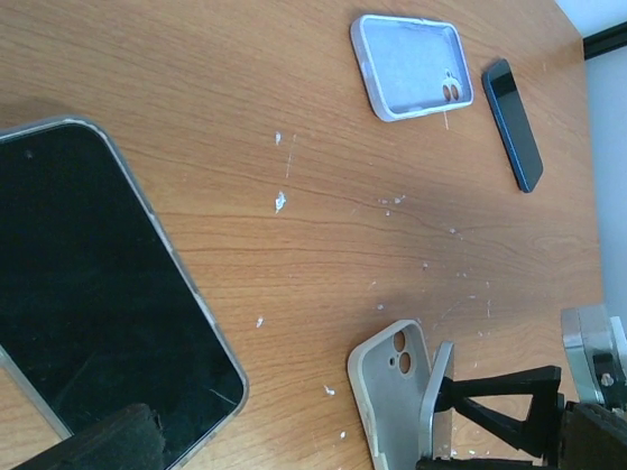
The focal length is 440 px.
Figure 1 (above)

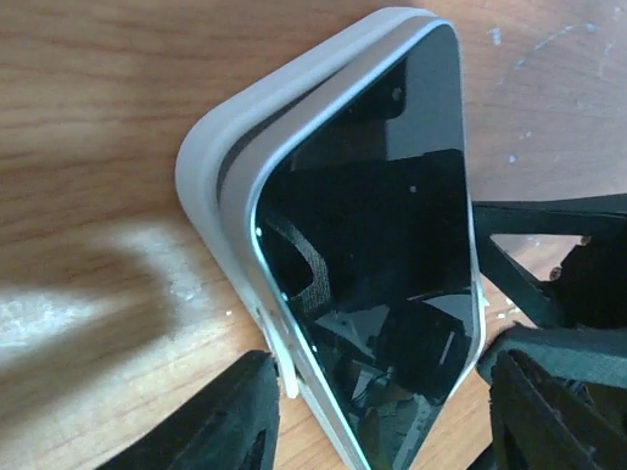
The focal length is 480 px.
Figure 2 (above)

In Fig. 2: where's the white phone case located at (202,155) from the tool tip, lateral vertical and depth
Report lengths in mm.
left 33; up 44; forward 8
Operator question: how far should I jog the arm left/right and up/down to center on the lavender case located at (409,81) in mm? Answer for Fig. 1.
right 40; up 62
